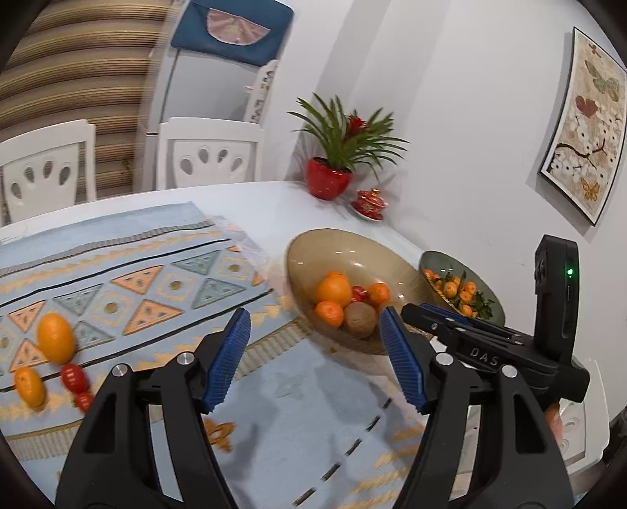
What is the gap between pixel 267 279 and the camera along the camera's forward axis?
371 millimetres

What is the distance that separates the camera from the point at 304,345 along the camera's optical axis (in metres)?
0.296

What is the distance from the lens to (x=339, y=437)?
0.664 ft

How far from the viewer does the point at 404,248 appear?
2.305 feet

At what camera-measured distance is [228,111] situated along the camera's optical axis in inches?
39.53

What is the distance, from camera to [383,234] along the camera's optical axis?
2.406 ft

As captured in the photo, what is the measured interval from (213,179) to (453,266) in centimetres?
74.7

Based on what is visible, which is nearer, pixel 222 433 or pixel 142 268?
pixel 222 433

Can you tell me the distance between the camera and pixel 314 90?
65.5 centimetres

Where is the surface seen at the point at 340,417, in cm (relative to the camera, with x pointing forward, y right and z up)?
(22.5, 3.1, -18.7)

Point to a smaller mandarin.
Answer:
(28,387)

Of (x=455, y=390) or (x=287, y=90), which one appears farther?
(x=287, y=90)

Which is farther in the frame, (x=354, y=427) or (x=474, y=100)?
(x=474, y=100)

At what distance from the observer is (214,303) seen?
299mm

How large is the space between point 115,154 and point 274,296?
5.436 feet

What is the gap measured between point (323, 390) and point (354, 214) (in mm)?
612

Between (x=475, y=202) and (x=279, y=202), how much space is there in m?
0.585

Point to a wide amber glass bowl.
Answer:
[310, 251]

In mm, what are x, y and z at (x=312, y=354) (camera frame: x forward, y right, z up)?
(288, -1, -131)
